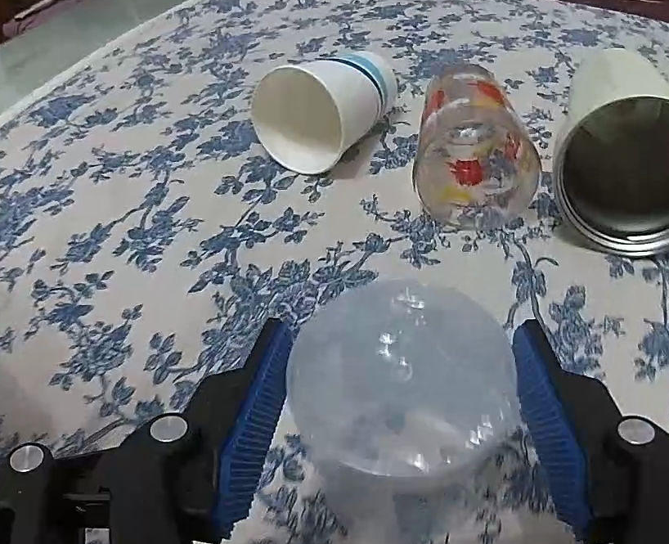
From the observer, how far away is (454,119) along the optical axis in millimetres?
238

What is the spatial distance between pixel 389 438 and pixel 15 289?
0.259m

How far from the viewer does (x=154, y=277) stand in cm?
26.0

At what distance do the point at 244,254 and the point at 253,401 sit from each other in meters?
0.179

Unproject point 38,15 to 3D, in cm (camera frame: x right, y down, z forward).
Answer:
(-97.6, -75.9, 124.8)

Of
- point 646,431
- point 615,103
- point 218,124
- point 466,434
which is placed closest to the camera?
point 646,431

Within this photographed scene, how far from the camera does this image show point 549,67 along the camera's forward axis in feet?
1.335

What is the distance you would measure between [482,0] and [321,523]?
0.631m

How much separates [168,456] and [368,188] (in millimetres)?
240

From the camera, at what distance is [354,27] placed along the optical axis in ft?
1.668

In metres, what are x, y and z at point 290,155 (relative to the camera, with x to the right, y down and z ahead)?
(-0.029, -0.074, 0.316)

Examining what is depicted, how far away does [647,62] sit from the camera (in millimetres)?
244

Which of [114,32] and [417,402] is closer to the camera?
[417,402]

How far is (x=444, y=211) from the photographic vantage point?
274 millimetres

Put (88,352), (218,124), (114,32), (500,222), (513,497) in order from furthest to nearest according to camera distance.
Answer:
(114,32)
(218,124)
(500,222)
(88,352)
(513,497)

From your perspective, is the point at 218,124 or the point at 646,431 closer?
the point at 646,431

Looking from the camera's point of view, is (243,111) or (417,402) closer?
(417,402)

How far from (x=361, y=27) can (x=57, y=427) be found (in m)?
0.484

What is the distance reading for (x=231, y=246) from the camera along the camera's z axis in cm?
27.0

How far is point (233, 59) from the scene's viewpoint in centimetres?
47.0

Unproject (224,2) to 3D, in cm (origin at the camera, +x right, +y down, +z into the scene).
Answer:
(-16.1, -35.9, 60.7)

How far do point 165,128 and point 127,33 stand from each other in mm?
314

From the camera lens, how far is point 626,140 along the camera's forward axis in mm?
226
